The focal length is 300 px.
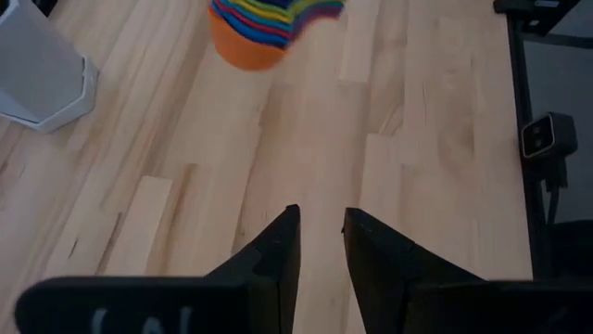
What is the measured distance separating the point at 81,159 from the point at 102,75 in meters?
0.134

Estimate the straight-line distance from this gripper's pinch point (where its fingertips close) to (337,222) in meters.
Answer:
0.251

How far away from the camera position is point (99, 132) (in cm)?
40.4

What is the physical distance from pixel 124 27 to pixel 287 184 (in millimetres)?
372

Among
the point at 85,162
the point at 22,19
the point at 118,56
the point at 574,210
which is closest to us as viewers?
the point at 22,19

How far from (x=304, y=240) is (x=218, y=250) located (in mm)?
100

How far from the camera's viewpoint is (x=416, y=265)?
64 millimetres

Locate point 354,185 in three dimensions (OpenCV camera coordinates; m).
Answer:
(0.069, 0.019, 0.371)

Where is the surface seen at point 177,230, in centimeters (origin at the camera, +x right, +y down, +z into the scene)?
(-14.3, 7.2, 35.4)

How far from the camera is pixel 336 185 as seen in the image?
0.371 m

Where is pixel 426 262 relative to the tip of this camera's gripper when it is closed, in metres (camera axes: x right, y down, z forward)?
(0.018, 0.001, -0.044)

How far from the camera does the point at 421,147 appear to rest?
38.7 cm

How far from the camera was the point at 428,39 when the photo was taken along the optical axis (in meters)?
0.452

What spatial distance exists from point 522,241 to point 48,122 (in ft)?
1.986

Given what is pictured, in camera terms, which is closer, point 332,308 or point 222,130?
point 332,308

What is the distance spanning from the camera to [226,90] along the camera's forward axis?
0.424 metres

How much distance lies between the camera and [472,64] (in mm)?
434

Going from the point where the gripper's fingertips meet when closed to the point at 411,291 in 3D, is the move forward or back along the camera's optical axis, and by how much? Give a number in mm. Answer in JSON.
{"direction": "back", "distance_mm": 52}

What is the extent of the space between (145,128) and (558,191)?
51.3cm

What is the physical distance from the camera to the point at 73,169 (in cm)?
38.5

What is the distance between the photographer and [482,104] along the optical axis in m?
0.409

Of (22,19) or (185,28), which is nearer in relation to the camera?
(22,19)

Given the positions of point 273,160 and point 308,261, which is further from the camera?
point 273,160

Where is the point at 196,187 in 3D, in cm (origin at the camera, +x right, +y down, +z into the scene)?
(-12.6, 2.2, 37.3)

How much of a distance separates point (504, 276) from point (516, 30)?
0.370m

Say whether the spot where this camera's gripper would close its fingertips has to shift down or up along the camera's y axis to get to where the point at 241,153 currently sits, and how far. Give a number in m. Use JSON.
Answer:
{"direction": "up", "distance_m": 0.040}

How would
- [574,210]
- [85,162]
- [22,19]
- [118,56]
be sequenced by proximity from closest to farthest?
[22,19] → [574,210] → [85,162] → [118,56]
